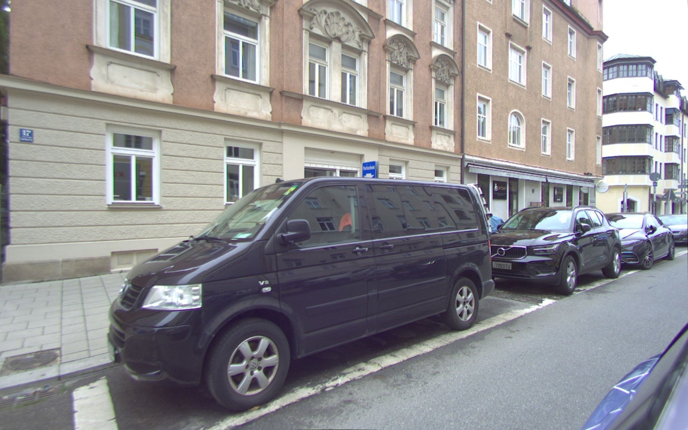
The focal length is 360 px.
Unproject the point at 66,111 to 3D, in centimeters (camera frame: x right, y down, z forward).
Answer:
(-568, -198, 742)

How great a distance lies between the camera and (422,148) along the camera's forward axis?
14.2 meters

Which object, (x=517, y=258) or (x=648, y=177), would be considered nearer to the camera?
(x=517, y=258)

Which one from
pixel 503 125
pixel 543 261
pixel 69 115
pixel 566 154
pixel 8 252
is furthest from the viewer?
pixel 566 154

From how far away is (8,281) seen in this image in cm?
678

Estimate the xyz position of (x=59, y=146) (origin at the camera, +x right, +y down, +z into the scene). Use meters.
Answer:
(-5.79, -1.29, 7.35)

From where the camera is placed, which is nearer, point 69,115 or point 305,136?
point 69,115

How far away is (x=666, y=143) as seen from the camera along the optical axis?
42018 mm

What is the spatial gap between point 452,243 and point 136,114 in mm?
7555

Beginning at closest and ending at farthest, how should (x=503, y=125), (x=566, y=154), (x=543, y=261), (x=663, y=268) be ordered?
(x=543, y=261)
(x=663, y=268)
(x=503, y=125)
(x=566, y=154)

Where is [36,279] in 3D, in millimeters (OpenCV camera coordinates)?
(-5974, 1306, 7013)

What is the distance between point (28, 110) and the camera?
707 centimetres

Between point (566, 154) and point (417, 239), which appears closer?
point (417, 239)

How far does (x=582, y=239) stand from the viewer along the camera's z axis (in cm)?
694

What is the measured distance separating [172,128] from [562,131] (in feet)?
77.0

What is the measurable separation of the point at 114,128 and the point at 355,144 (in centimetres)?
700

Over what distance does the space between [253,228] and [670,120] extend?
57.2m

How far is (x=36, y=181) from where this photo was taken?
7.13 meters

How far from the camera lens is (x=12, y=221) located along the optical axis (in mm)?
6906

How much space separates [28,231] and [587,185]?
3284 centimetres

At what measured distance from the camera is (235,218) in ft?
14.4

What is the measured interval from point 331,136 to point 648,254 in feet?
30.7

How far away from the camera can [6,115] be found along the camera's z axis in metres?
7.07
